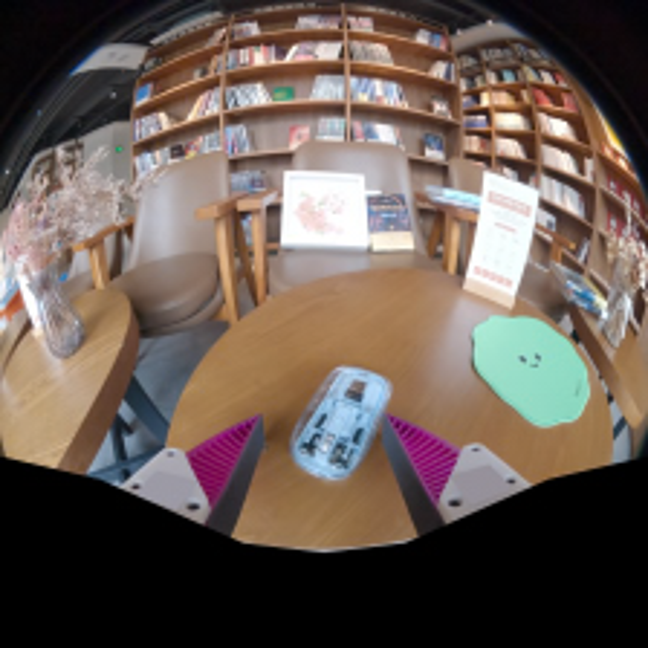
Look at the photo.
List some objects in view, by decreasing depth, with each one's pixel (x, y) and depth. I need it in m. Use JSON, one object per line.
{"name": "dark book", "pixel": [432, 143], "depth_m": 1.469}
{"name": "dark book", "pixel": [177, 151], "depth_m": 1.376}
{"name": "brown leather chair", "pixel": [383, 166], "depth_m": 0.824}
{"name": "white framed picture", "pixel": [322, 209], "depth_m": 0.818}
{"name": "dark book", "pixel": [389, 218], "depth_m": 0.816}
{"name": "brown leather chair", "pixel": [177, 276], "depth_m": 0.680}
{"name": "white menu sign", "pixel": [507, 206], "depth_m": 0.295}

